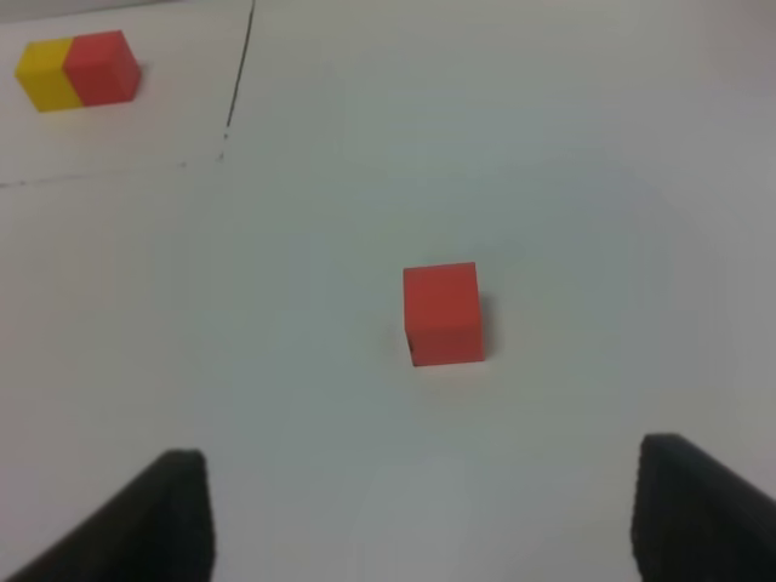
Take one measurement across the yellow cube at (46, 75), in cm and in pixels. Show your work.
Physical size ~ 4.9 cm
Edge pixels: (41, 42), (52, 110)
Size in the image = sqrt((52 - 41)**2 + (110 - 42)**2) = 69 px
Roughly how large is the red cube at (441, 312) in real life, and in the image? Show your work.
Physical size ~ 5.2 cm
Edge pixels: (438, 266), (446, 363)
Size in the image = sqrt((446 - 438)**2 + (363 - 266)**2) = 97 px
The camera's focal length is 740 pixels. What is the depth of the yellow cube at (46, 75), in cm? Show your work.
Depth = focal length * physical size / size in the image = 740 * 4.9 / 69 = 52.6 cm
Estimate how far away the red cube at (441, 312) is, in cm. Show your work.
Depth = focal length * physical size / size in the image = 740 * 5.2 / 97 = 39.7 cm
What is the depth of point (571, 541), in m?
0.330
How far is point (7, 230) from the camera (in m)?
0.497
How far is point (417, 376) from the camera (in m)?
0.391
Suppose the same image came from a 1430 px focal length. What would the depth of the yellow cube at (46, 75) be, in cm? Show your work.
Depth = focal length * physical size / size in the image = 1430 * 4.9 / 69 = 101.6 cm
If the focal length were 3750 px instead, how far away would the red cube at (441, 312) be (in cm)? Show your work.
Depth = focal length * physical size / size in the image = 3750 * 5.2 / 97 = 201.0 cm
